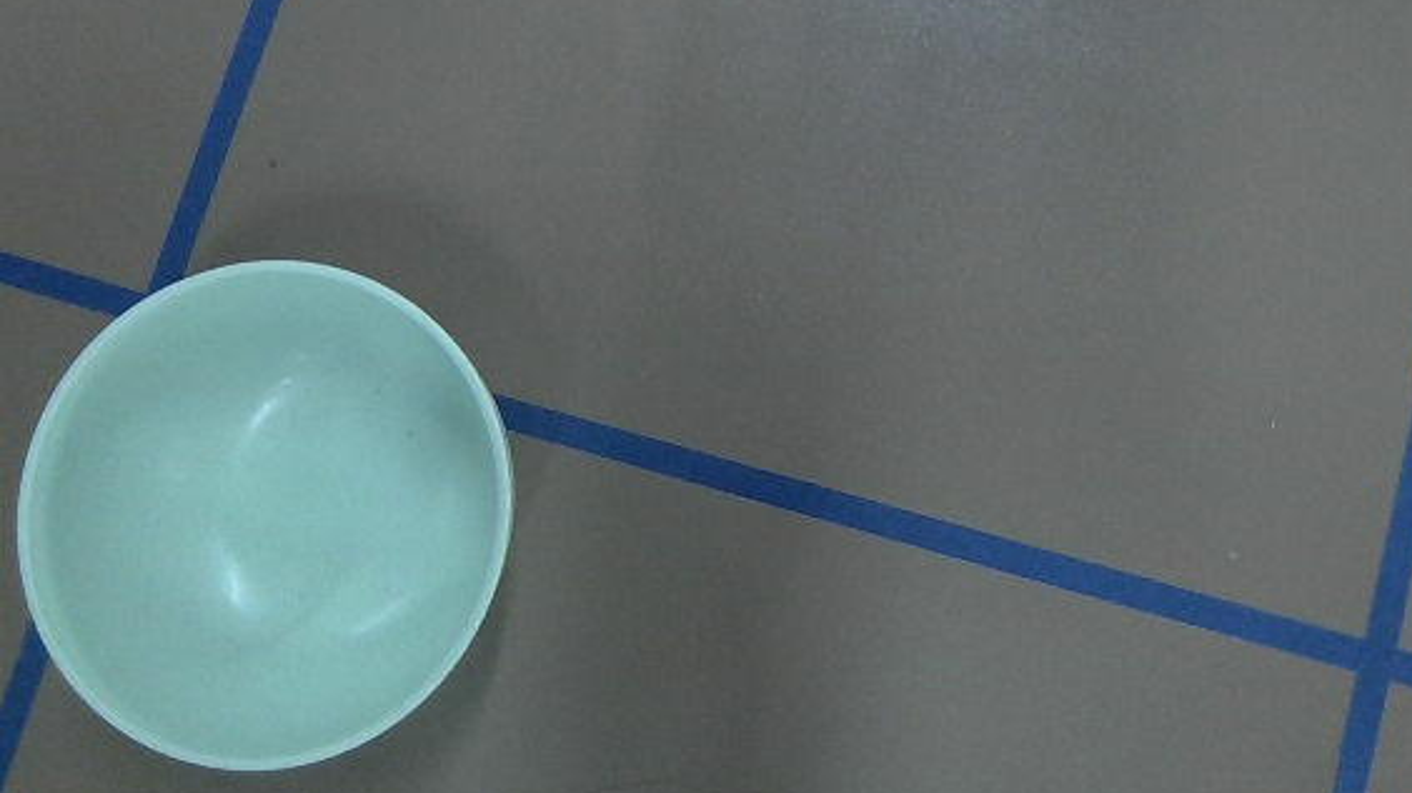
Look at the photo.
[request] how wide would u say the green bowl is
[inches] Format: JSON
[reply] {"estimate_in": 5.2}
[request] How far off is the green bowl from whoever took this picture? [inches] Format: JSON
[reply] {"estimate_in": 14.0}
